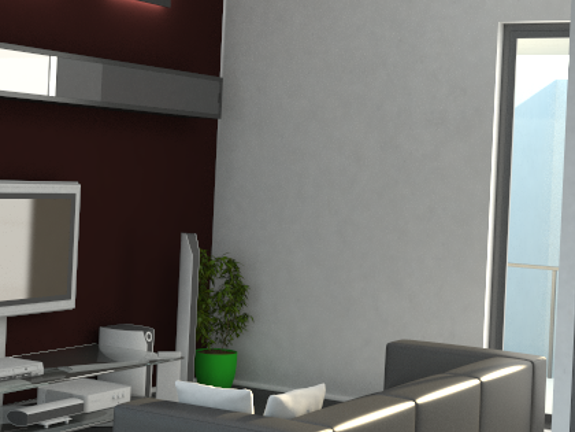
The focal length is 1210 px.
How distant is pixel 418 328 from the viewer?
846 cm

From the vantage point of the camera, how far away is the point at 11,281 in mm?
7243

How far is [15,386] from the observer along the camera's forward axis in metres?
6.52

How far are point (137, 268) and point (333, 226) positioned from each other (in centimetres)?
143

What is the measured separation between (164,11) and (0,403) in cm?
299

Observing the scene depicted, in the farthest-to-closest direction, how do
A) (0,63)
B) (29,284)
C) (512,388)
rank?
(29,284) → (0,63) → (512,388)

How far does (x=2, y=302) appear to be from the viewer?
23.6 feet

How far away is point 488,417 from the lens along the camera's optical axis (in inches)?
240

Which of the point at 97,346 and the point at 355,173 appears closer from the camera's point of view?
the point at 97,346

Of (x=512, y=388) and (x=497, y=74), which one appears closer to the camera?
(x=512, y=388)

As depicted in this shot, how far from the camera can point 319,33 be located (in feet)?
29.0

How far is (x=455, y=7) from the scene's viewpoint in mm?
8290

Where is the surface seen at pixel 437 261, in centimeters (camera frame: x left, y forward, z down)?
(-104, 838, 31)

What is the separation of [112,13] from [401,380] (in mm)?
3158

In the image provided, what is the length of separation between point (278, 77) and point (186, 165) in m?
0.94

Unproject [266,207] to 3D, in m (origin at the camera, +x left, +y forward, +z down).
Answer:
(0.16, 9.10, -0.06)

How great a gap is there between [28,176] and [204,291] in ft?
5.74

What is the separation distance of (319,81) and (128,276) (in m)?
1.97

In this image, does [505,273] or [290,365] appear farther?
[290,365]

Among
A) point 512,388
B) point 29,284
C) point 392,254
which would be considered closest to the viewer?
point 512,388

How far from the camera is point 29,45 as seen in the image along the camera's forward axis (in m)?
7.51

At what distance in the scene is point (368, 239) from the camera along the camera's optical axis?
865 centimetres

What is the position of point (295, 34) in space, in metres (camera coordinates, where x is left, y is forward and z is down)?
(-0.06, 8.96, -1.34)
